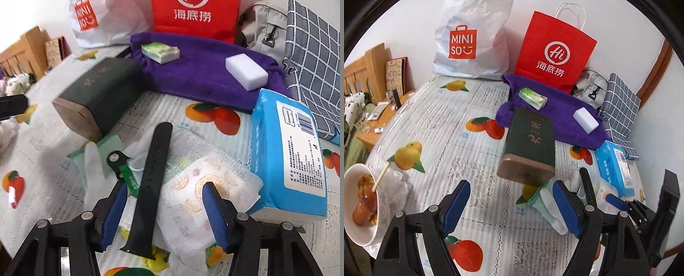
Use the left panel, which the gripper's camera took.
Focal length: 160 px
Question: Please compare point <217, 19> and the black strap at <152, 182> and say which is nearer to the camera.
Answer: The black strap at <152, 182> is closest.

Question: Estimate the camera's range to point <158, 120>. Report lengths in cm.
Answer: It's about 23.1 cm away.

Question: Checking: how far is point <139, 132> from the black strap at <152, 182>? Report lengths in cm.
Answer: They're about 10.6 cm apart.

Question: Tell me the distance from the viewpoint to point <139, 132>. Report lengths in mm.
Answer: Somewhere near 218 mm.

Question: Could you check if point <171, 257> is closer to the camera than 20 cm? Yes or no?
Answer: Yes

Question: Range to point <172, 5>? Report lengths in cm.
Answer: About 31.6 cm.

